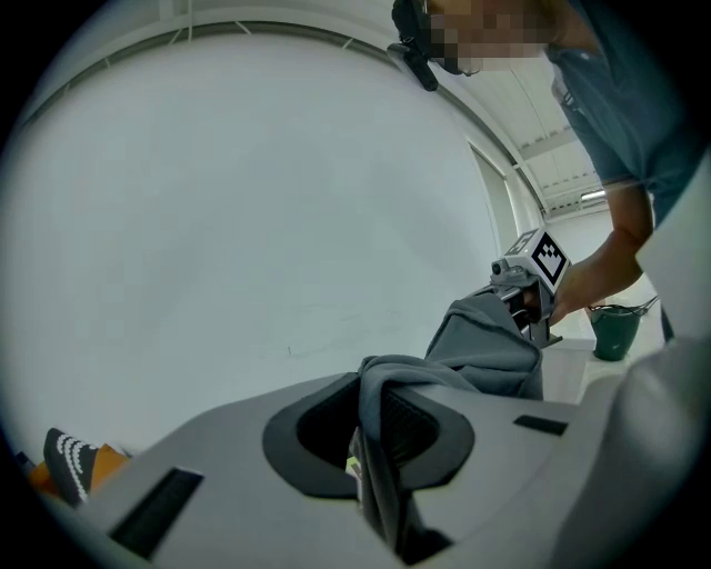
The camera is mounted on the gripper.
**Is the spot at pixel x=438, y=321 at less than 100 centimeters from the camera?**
yes

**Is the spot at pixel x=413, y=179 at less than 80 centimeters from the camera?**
yes

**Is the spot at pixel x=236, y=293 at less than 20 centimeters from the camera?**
no

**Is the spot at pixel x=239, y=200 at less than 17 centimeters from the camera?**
no

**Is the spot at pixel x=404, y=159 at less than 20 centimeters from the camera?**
no

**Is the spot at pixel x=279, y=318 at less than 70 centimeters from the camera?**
yes

